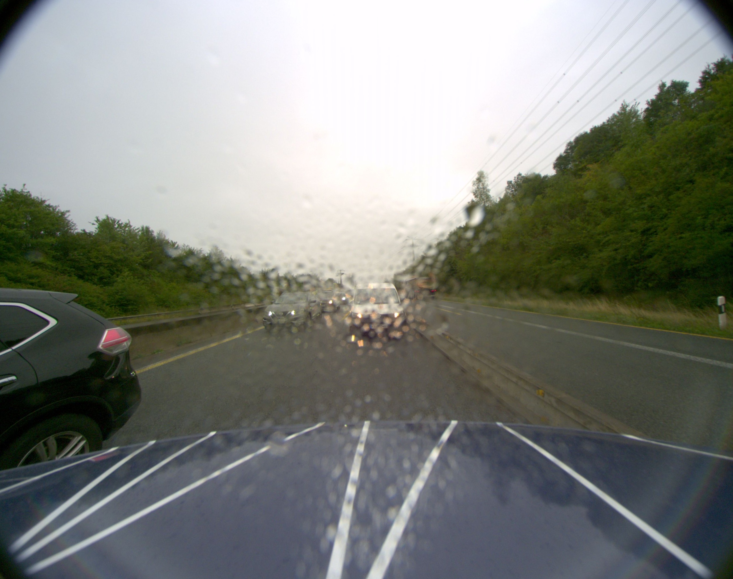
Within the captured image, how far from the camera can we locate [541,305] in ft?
50.3

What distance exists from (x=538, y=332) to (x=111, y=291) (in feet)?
132

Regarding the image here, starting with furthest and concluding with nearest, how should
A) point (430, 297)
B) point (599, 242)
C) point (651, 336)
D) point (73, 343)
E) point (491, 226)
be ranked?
1. point (491, 226)
2. point (430, 297)
3. point (599, 242)
4. point (651, 336)
5. point (73, 343)

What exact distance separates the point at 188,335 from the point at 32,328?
780 cm

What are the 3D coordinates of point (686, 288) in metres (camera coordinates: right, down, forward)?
(12.78, -0.15, 10.33)

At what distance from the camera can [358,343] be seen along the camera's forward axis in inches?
315

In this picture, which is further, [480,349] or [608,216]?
[608,216]

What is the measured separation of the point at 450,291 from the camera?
3903 cm

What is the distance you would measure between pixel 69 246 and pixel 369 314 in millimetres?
41682

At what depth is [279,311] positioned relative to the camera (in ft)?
32.8

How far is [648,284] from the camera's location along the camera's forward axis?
12.8m

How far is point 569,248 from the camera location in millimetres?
17518

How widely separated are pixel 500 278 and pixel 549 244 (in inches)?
253

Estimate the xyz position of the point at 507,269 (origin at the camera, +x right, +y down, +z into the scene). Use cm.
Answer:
(1246, -203, 2297)

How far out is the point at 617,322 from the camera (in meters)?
9.67

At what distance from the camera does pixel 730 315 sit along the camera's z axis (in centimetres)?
857

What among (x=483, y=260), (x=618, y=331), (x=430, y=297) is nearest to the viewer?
(x=618, y=331)

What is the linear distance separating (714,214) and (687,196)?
2.99 m

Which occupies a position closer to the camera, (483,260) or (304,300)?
(304,300)

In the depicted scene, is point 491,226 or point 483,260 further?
point 491,226

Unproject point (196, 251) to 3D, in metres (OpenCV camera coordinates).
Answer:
(-33.98, -8.15, 50.93)

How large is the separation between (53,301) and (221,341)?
1052 inches

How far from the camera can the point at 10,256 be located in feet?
76.3
